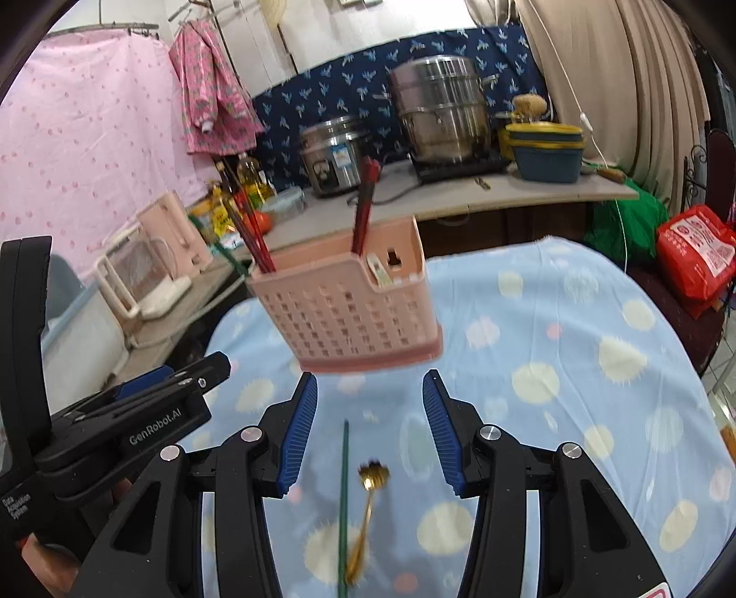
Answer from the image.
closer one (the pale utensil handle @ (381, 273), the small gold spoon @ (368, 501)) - The small gold spoon
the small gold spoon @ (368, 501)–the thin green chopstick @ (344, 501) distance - 2.3 centimeters
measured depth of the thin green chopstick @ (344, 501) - 21.4 centimeters
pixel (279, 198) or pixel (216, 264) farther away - Pixel (279, 198)
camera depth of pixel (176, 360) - 58.7 centimeters
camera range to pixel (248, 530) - 4.3 centimeters
